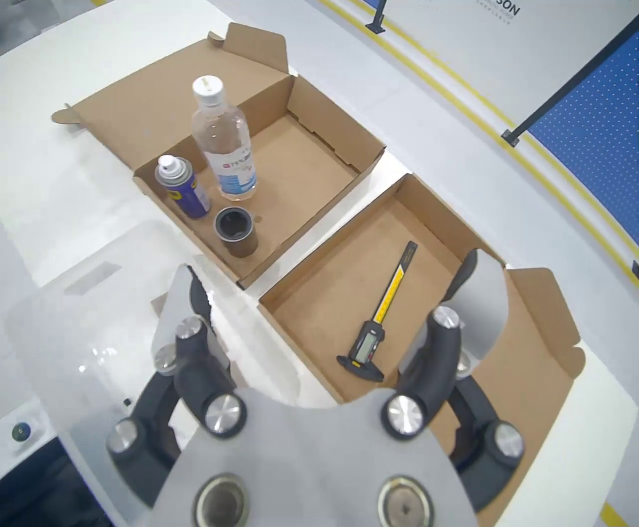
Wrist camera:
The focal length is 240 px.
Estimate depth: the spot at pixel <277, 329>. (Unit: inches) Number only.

11.1

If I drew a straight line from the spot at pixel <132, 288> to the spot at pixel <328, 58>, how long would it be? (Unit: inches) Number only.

82.6

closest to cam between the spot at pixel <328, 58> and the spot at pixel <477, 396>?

spot at pixel <477, 396>

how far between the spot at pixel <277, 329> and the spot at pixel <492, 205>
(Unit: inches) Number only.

71.2

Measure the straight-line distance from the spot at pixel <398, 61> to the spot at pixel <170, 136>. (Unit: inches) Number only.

87.5

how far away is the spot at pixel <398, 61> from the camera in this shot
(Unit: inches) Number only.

73.4

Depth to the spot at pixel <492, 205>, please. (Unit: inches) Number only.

61.4

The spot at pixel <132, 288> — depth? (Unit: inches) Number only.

13.0

